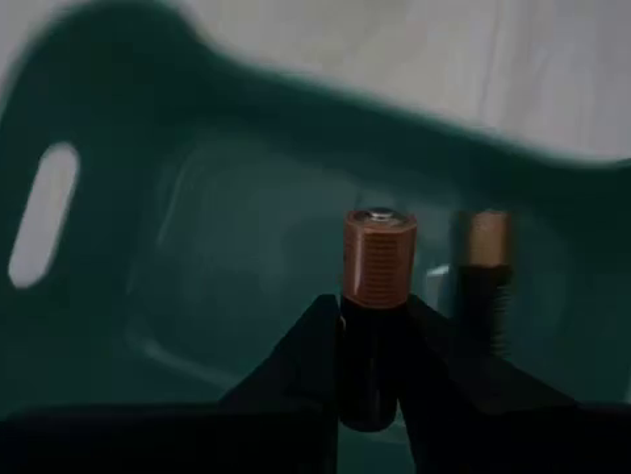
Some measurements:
Input: Between point x=629, y=53 and the battery seen at x=377, y=257, which is at greater depth?
Output: point x=629, y=53
Input: camera to point x=601, y=345 distance pls
Output: approx. 13.0 centimeters
Input: I'd like the distance from the camera to point x=559, y=156.
Output: approx. 13.7 centimeters
Input: I want to know how far point x=618, y=19 is from the camera.
Output: approx. 13.7 centimeters
Input: How far back from the lens is point x=104, y=294?
Output: approx. 13.0 centimeters
Input: distance camera point x=246, y=278
Output: approx. 13.9 centimeters
Input: What's the distance from my viewpoint to point x=598, y=45?
Output: approx. 13.7 centimeters
